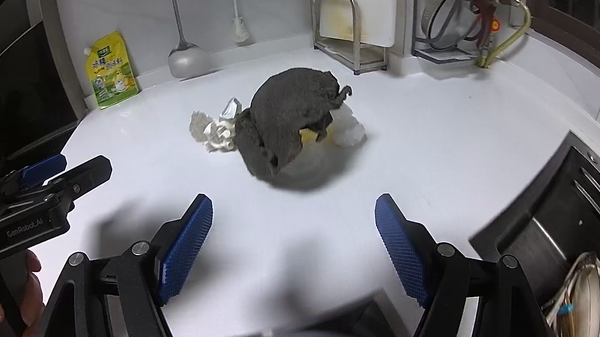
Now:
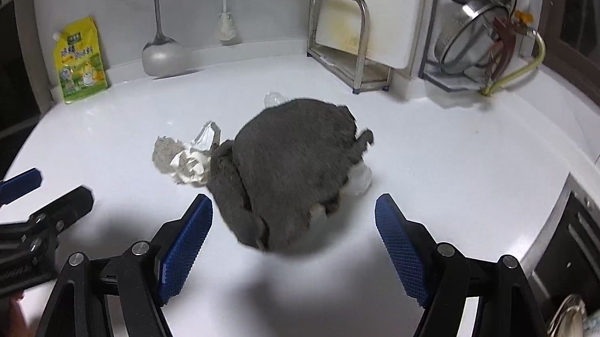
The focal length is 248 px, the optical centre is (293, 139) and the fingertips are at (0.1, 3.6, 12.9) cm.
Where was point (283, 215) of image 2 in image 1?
[285, 144]
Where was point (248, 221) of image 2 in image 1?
[263, 157]
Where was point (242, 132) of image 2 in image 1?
[256, 96]
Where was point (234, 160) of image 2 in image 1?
[252, 118]
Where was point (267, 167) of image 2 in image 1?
[273, 113]
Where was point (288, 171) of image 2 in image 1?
[286, 110]
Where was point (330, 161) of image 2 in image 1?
[315, 103]
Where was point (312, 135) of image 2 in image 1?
[303, 88]
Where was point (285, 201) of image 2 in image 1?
[285, 132]
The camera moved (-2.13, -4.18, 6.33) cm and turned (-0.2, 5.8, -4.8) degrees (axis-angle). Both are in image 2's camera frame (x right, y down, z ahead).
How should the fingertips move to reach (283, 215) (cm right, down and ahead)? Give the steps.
In image 1: (285, 144)
Lens distortion: small
Without the rotation = (285, 144) rotated by (0.2, -5.8, 4.8) degrees = (259, 141)
Parallax in y = 141 − 215 = -74 px
Pixels from centre = 141 − 139 = 2 px
Depth = (focal length × move down − pixels from centre × move ahead) ÷ parallax = (248 × (-4.18) − 2 × 6.33) ÷ (-74) = (-1036.64 − 12.66) ÷ (-74) = -1049.3 ÷ (-74) = 14.2 cm
Right of the camera ≈ -0.6 cm
Down from the camera ≈ 4.5 cm
From the fingertips = (right, down, depth) − fingertips = (-0.6, 4.5, 14.2) − (0.1, 3.6, 12.9) = (-0.7, 0.9, 1.3) cm
Between the fingers? maybe
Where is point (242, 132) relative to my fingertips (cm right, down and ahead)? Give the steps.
In image 1: (256, 96)
Lens distortion: small
Without the rotation = (256, 96) rotated by (0.2, -5.8, 4.8) degrees = (234, 90)
Parallax in y = 90 − 132 = -42 px
Pixels from centre = 90 − 139 = -49 px
Depth = (focal length × move down − pixels from centre × move ahead) ÷ parallax = (248 × (-4.18) − (-49) × 6.33) ÷ (-42) = (-1036.64 − (-310.17)) ÷ (-42) = -726.47 ÷ (-42) = 17.3 cm
Right of the camera = (x − centre x) × depth ÷ focal length = (242 − 293) × 17.3 ÷ 248 = -3.6 cm
Down from the camera = (y − centre y) × depth ÷ focal length = (132 − 139) × 17.3 ÷ 248 = -0.5 cm
From the fingertips = (right, down, depth) − fingertips = (-3.6, -0.5, 17.3) − (0.1, 3.6, 12.9) = (-3.7, -4.1, 4.4) cm
Between the fingers? no
